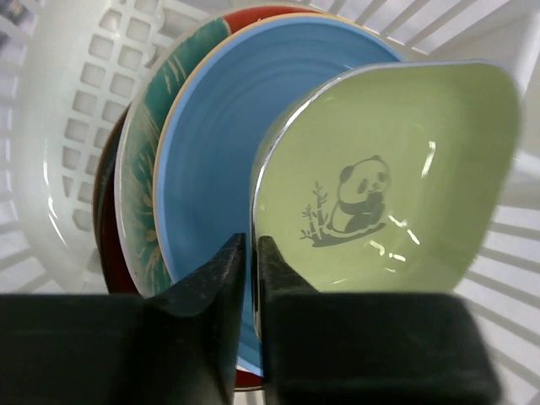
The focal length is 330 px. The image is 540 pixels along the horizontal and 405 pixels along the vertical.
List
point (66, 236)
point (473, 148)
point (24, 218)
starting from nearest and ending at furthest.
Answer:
point (473, 148)
point (24, 218)
point (66, 236)

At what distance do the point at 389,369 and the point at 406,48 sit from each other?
28.1cm

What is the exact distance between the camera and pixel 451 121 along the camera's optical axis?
0.169 meters

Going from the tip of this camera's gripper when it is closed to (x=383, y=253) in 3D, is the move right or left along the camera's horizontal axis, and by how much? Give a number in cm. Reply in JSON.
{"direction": "right", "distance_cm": 7.8}

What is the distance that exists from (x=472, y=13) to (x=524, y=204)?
13.7 cm

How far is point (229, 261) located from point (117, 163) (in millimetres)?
78

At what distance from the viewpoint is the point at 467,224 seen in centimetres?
18.6

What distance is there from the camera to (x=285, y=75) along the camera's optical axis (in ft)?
0.593

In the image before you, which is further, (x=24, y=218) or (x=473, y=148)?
(x=24, y=218)

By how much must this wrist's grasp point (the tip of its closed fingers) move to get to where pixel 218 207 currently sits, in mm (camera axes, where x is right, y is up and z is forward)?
(-18, 16, 24)

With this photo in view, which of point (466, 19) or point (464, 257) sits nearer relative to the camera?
point (464, 257)

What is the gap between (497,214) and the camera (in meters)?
0.260

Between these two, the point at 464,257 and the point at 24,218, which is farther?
the point at 24,218

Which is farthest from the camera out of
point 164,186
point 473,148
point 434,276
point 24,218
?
point 24,218

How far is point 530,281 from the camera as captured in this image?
8.75 inches

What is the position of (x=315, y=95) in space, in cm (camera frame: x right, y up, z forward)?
(2.2, 4.7, 14.1)

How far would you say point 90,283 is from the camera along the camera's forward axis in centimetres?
25.1

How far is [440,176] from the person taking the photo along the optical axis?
18.8cm

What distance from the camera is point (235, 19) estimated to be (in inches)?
6.68

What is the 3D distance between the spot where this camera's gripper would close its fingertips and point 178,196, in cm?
4.0

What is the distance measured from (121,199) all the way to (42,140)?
0.472 feet

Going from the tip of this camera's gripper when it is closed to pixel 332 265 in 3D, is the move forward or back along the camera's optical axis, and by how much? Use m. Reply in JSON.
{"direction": "forward", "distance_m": 0.040}

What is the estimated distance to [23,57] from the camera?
0.223 metres

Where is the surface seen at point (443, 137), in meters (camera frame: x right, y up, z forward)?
(0.097, 0.036, 0.177)

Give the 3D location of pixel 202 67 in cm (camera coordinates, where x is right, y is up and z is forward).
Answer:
(-2.8, 6.3, 15.1)

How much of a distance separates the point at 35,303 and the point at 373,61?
0.207m

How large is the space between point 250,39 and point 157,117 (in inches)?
2.34
